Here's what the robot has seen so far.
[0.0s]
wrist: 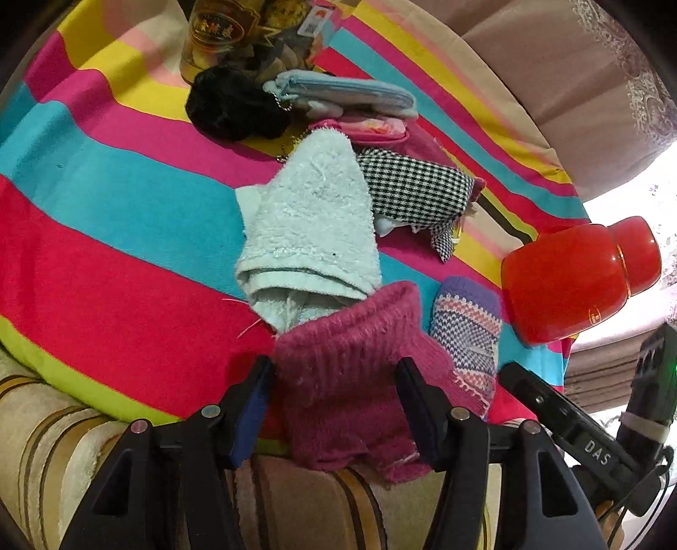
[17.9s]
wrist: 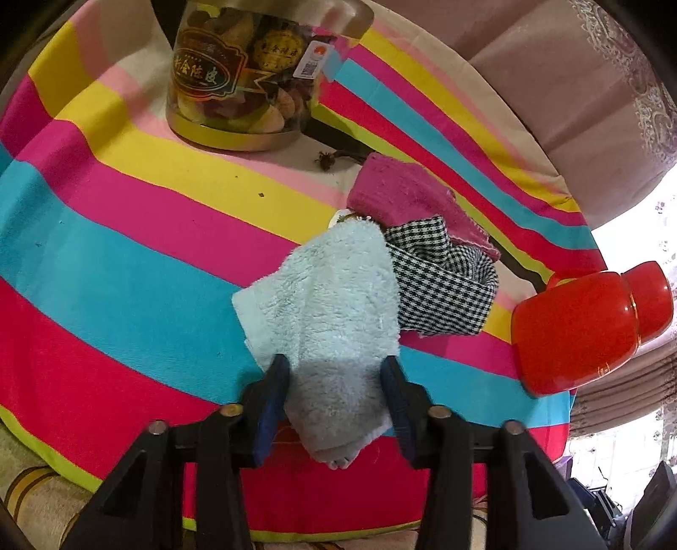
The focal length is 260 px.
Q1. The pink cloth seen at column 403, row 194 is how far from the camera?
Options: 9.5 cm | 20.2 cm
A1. 20.2 cm

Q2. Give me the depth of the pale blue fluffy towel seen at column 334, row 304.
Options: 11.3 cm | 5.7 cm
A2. 11.3 cm

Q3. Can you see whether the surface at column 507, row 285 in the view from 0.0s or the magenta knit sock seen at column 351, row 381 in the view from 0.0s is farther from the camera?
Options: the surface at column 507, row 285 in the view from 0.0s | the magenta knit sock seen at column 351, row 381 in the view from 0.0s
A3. the surface at column 507, row 285 in the view from 0.0s

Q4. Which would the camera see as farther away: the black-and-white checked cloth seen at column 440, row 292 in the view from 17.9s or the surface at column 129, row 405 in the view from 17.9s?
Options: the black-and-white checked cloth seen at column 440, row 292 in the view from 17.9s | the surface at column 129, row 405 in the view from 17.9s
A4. the black-and-white checked cloth seen at column 440, row 292 in the view from 17.9s

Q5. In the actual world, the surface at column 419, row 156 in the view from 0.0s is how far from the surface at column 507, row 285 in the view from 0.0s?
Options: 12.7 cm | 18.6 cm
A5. 18.6 cm

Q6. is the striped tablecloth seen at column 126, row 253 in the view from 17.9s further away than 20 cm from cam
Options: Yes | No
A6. No

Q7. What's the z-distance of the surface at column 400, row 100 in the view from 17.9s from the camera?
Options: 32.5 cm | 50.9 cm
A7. 32.5 cm

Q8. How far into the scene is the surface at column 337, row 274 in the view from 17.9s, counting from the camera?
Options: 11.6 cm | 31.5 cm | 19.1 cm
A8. 11.6 cm

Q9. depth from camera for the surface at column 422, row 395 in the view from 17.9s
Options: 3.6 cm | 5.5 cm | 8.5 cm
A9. 8.5 cm

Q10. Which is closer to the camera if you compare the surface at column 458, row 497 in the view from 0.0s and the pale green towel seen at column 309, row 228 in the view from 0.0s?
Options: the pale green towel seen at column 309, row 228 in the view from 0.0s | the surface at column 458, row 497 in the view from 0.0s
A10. the surface at column 458, row 497 in the view from 0.0s

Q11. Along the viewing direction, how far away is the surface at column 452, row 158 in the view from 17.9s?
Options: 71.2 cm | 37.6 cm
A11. 37.6 cm

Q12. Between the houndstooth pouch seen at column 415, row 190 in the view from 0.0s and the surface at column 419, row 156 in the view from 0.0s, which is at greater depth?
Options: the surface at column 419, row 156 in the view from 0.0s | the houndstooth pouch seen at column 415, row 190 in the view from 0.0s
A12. the surface at column 419, row 156 in the view from 0.0s

